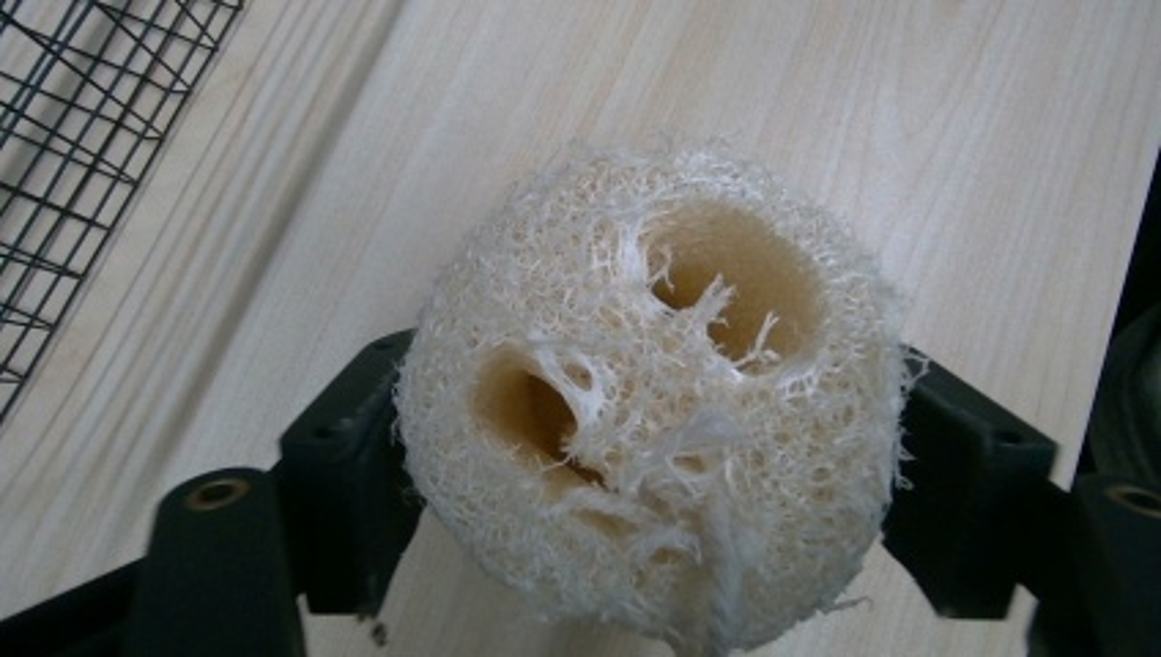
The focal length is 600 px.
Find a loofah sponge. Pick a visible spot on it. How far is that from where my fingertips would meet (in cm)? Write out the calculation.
Where the fingertips would meet: at (631, 368), depth ≈ 11.4 cm
Loofah sponge: at (655, 379), depth ≈ 6.6 cm
Forward = object depth - fingertip depth = 6.6 - 11.4 = -4.8 cm
Right of the fingertips ≈ -0.1 cm
Down from the fingertips ≈ -0.2 cm
Straight-line distance = √(forward² + right² + down²) = √((-4.8)² + (-0.1)² + (-0.2)²) = 4.8 cm
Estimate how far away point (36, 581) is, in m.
0.13
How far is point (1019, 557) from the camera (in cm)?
7.0
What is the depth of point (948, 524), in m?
0.07
